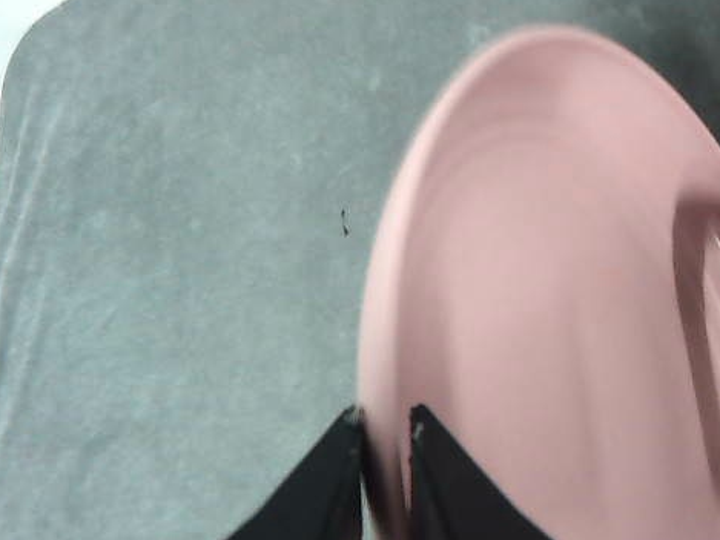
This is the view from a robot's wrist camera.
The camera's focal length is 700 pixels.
Of the two, the point at x=172, y=20 and the point at x=645, y=447, the farther is the point at x=172, y=20.
The real-world distance between the point at x=464, y=177 and the point at x=594, y=82 is approximately 6.0 centimeters.
The point at x=645, y=447 lies at a distance from the point at x=172, y=20 of about 46.1 centimeters.
